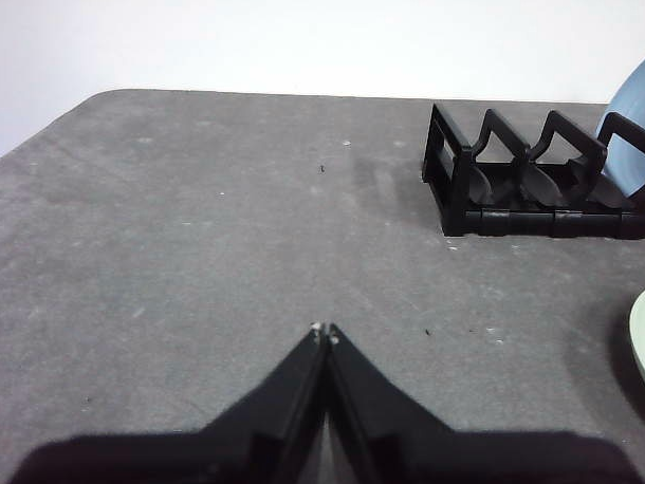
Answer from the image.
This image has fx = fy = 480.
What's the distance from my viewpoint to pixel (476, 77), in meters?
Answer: 0.730 meters.
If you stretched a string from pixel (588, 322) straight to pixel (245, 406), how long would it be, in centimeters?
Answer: ~30.0 centimeters
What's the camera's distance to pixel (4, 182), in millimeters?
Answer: Around 465 millimeters.
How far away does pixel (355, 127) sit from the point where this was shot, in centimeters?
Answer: Somewhere near 62.2 centimeters.
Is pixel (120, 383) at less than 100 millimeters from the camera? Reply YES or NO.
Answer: NO
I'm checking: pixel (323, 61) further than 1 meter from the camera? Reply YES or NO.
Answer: NO
